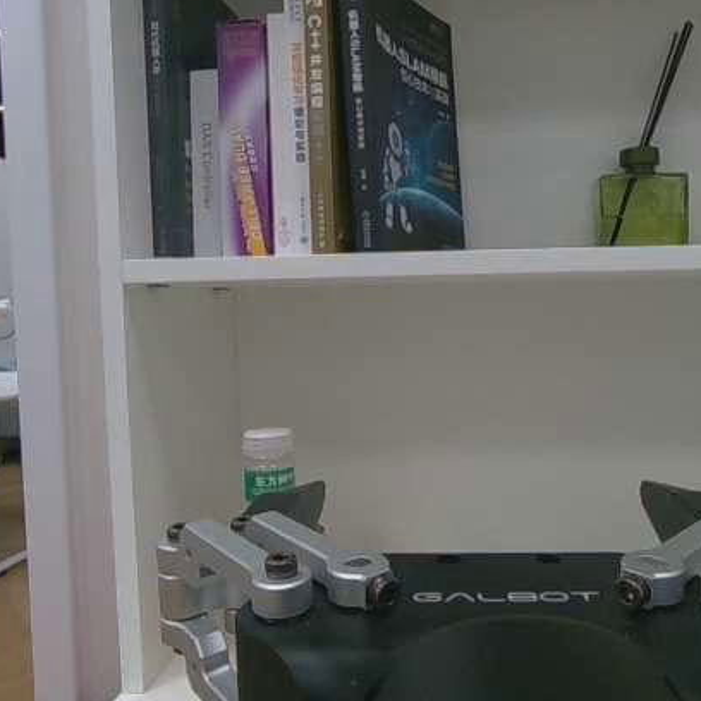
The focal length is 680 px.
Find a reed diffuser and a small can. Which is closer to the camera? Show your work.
Reed diffuser: pixel (643, 201), depth ≈ 68.6 cm
Small can: pixel (268, 445), depth ≈ 54.6 cm
Comparison: 54.6 < 68.6
Closer to the camera: small can
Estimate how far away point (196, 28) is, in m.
0.593
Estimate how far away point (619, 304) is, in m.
0.731
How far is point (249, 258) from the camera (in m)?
0.503
